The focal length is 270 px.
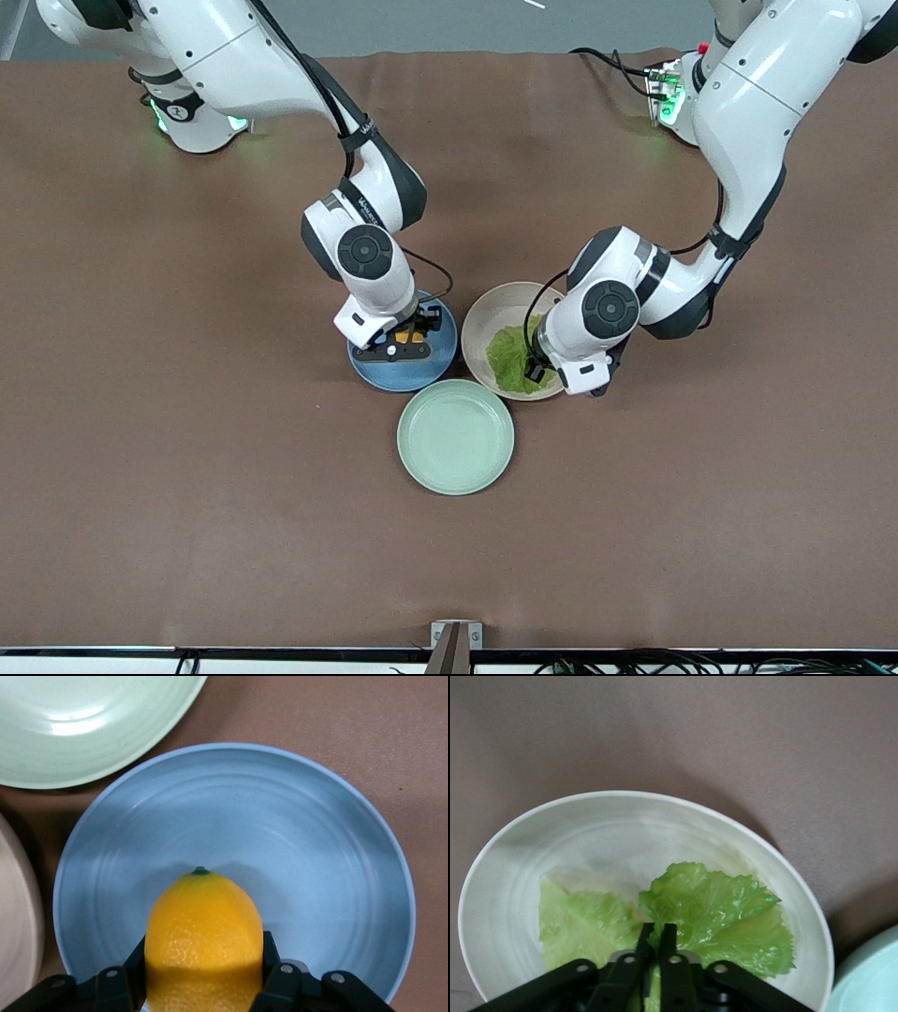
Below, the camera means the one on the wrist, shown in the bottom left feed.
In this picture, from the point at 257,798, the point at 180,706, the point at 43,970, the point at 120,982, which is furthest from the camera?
the point at 43,970

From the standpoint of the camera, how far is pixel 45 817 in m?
0.169

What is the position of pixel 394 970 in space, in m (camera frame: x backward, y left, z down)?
(-0.147, -0.093, 0.069)

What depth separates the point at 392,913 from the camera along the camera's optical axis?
0.481ft

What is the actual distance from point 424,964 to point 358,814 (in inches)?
4.49

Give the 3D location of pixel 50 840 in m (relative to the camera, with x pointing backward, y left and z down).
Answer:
(-0.172, 0.112, -0.003)

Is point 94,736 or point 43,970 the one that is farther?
point 43,970

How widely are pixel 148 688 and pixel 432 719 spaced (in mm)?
152

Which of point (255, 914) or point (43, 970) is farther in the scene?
point (43, 970)

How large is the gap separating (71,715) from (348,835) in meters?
0.164

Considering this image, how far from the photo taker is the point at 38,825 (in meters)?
0.171

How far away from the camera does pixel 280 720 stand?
150 mm

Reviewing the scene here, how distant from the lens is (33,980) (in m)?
0.155

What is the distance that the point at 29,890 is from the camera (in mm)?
145

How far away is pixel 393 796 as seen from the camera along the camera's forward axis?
15.4 cm

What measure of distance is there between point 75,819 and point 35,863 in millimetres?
43

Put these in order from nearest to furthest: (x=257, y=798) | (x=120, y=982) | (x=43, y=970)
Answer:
(x=120, y=982) < (x=257, y=798) < (x=43, y=970)

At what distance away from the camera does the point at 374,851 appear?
14.5cm

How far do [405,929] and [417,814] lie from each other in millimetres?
65

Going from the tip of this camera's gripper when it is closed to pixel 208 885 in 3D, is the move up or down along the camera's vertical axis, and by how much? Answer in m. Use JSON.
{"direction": "up", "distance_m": 0.041}

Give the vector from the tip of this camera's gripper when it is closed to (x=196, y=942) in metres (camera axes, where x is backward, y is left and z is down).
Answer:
(0.056, 0.001, -0.021)

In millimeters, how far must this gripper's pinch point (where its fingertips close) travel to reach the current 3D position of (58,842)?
114

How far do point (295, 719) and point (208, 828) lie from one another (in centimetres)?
7.8

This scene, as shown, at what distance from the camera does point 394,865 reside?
0.144m

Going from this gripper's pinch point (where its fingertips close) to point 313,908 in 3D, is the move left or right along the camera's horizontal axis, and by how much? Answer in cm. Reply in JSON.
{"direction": "right", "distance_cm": 6.2}

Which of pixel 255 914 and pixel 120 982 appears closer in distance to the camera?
pixel 120 982

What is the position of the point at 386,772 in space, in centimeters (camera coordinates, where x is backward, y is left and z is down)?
(-15.2, -9.1, -4.1)
